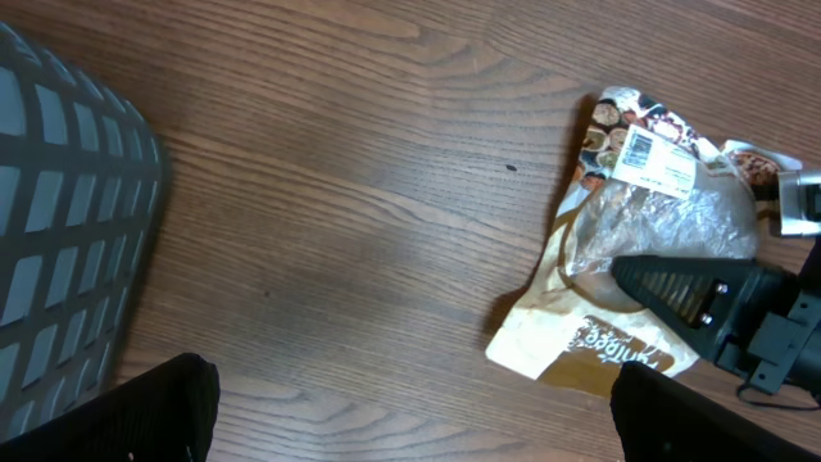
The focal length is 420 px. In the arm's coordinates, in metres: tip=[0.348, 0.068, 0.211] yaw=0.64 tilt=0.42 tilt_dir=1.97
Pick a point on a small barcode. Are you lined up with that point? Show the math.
Small barcode: pixel (639, 146)
Spot straight below the gripper: (380, 261)
Error right in the image ≈ 0.179 m
Error up in the image ≈ 0.084 m
Image right, in the arm's axes = (cos(yaw), sin(yaw)) = (cos(0.64), sin(0.64)) = (0.802, 0.597)
Image up, in the arm's axes = (-sin(yaw), cos(yaw)) = (-0.597, 0.802)
Move = error right · image right + error up · image up = 0.179 · (0.802, 0.597) + 0.084 · (-0.597, 0.802) = (0.093, 0.174) m
Goal = tip + move = (0.348, 0.068) + (0.093, 0.174) = (0.441, 0.242) m
Length of the move = √(0.093² + 0.174²) = 0.197 m
Lined up (within 0.02 m)? 0.197 ≥ 0.02, so no
